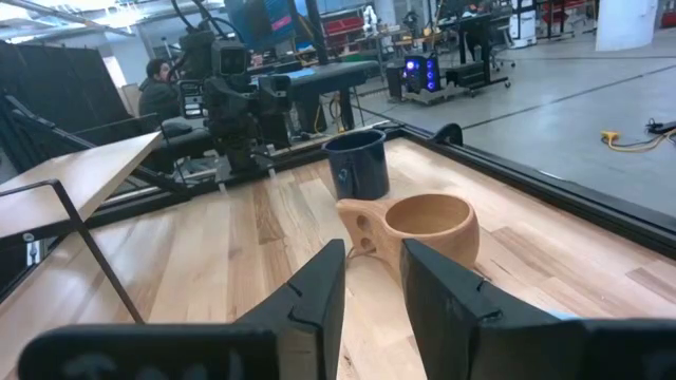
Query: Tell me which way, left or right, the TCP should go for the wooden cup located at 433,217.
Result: right
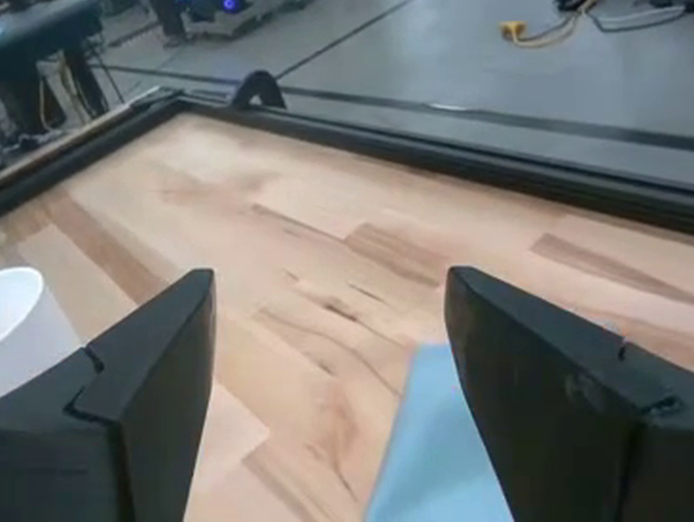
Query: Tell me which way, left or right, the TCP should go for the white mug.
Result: left
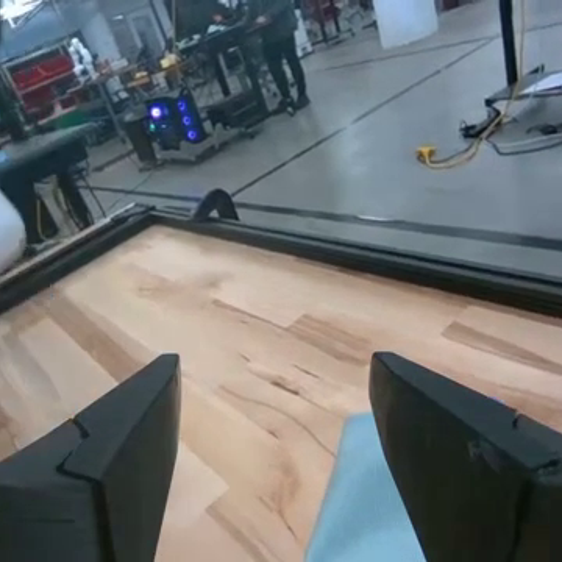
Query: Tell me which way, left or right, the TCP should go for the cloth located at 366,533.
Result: right
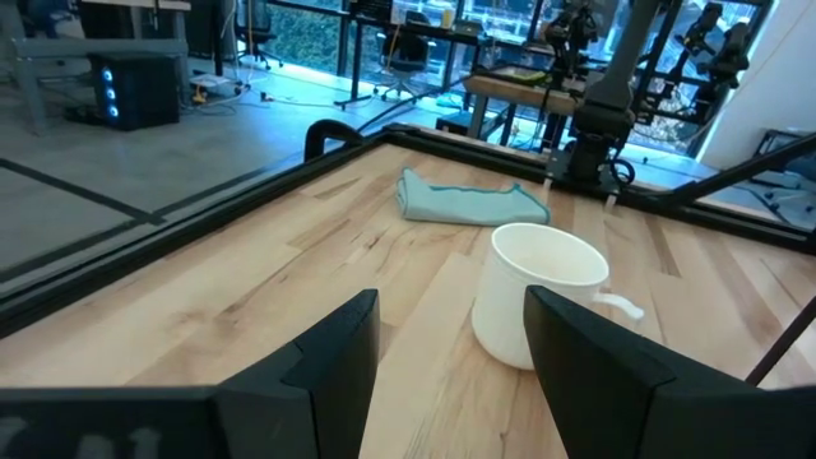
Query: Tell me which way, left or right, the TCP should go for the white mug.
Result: right
